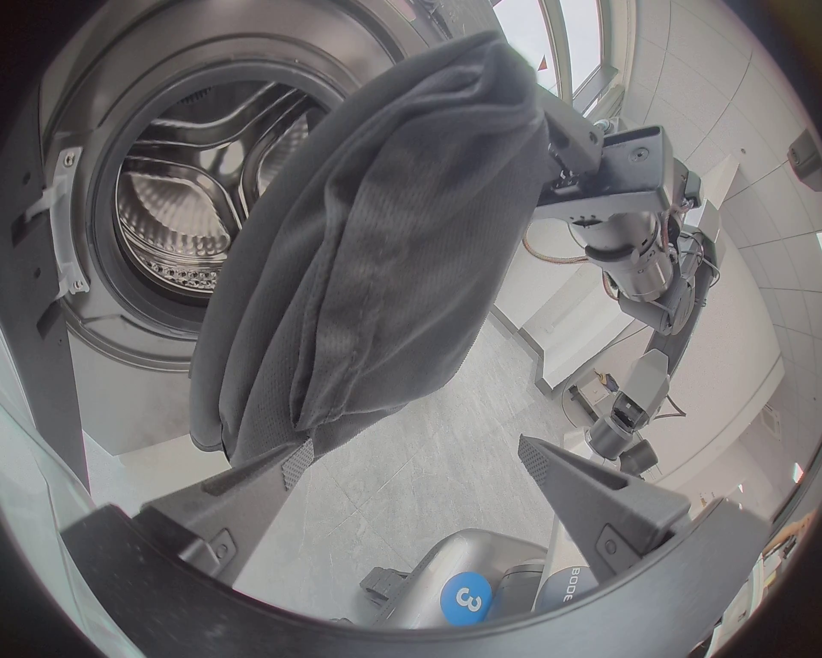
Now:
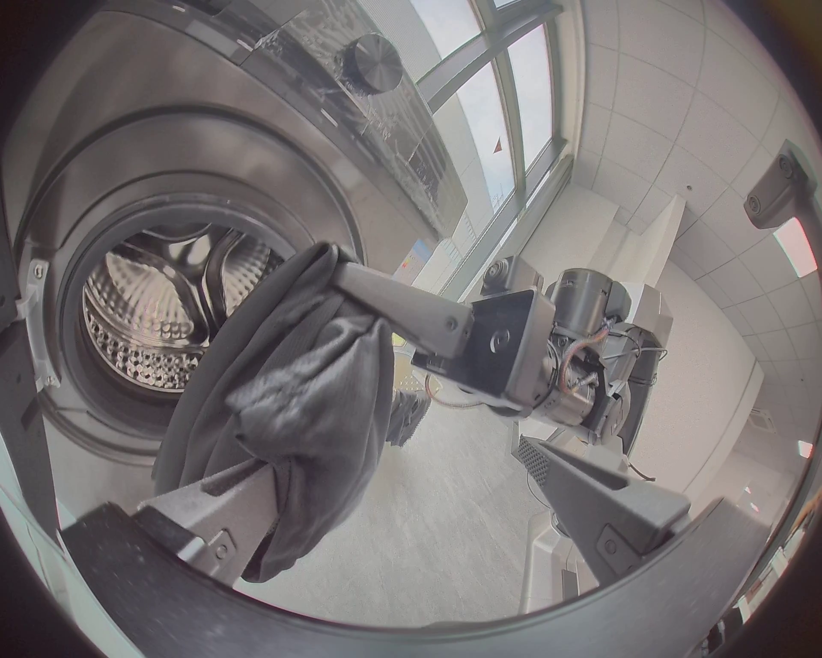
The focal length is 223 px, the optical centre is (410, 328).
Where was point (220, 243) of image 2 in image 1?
[255, 149]
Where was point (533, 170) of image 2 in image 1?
[580, 94]
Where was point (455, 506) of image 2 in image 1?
[481, 424]
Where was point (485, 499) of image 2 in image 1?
[508, 421]
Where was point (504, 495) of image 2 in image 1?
[525, 421]
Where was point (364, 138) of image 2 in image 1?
[435, 17]
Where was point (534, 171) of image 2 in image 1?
[581, 95]
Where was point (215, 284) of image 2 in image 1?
[251, 192]
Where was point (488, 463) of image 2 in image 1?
[513, 389]
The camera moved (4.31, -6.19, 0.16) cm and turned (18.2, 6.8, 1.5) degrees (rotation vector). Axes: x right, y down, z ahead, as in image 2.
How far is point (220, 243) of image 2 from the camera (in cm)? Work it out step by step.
Same point in image 1: (255, 149)
Lens distortion: too large to triangulate
Depth by eye: about 33.9 cm
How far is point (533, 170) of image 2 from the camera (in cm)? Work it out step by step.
Same point in image 1: (580, 94)
Lens distortion: too large to triangulate
Depth by eye: about 169.9 cm
